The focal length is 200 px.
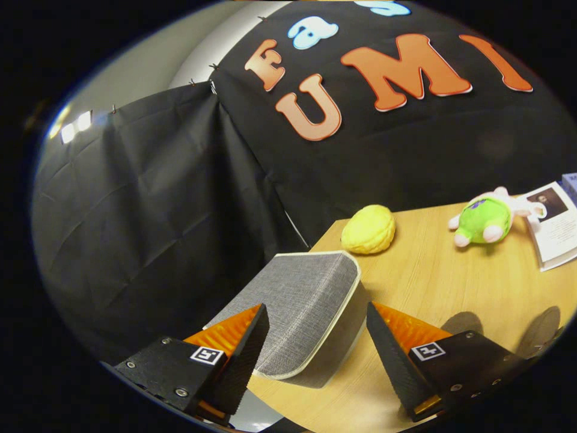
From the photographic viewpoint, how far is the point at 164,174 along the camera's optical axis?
0.834m

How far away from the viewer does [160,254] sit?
747 mm

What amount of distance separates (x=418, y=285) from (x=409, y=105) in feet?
2.034

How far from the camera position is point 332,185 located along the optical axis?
2.955 ft

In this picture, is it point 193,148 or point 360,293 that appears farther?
point 193,148

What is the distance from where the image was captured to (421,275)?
35.2 cm

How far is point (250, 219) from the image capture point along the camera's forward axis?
3.340ft

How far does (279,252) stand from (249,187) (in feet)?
1.398

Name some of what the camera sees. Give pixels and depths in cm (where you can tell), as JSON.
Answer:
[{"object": "grey fabric storage box", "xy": [299, 307], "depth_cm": 25.7}, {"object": "booklet", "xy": [561, 231]}, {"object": "wooden table", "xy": [467, 283], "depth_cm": 24.3}, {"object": "yellow lumpy soft toy", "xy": [369, 229], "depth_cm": 49.2}]

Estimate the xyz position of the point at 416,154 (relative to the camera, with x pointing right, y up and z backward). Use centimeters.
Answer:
(43.1, 25.7, -54.7)

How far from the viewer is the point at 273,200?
42.09 inches

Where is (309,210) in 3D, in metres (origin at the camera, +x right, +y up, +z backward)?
(0.116, 0.036, -1.079)

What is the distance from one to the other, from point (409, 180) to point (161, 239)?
3.528 ft

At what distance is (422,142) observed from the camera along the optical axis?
506 mm

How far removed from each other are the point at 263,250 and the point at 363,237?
2.104ft

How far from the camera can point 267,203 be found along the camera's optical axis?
1.047m

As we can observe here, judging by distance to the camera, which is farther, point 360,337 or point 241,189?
point 241,189

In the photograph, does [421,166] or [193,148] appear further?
[193,148]
